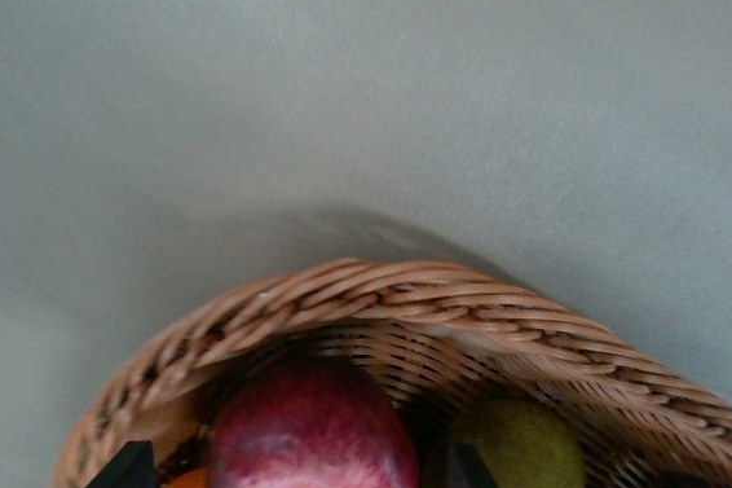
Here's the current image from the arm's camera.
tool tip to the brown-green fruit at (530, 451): 93 mm
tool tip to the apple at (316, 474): 15 mm
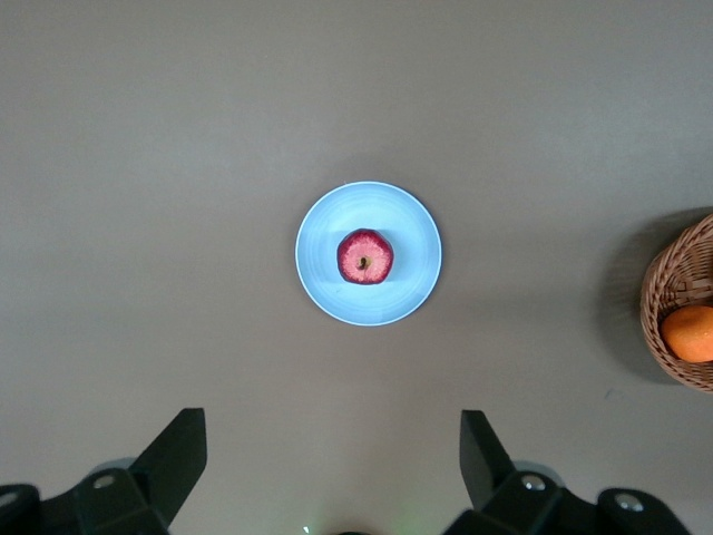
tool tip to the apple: 375 mm
